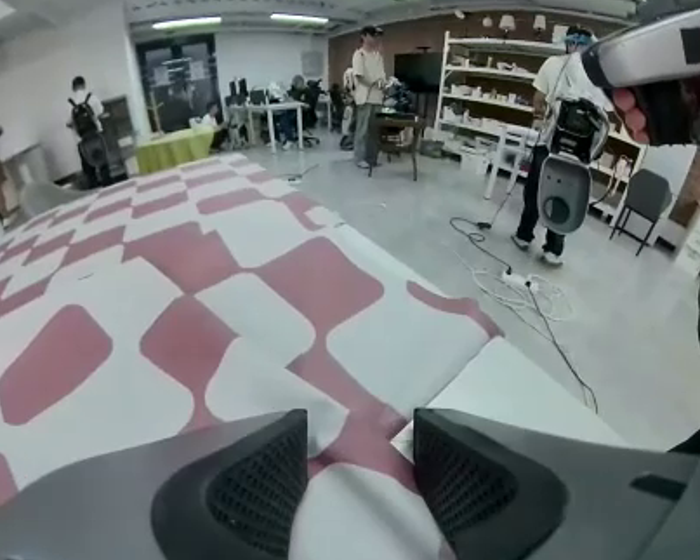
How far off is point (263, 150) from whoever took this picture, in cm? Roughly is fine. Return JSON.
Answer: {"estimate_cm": 421}
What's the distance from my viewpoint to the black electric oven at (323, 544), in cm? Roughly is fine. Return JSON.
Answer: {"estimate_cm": null}
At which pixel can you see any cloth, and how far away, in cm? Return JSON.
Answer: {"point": [132, 326], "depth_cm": 15}
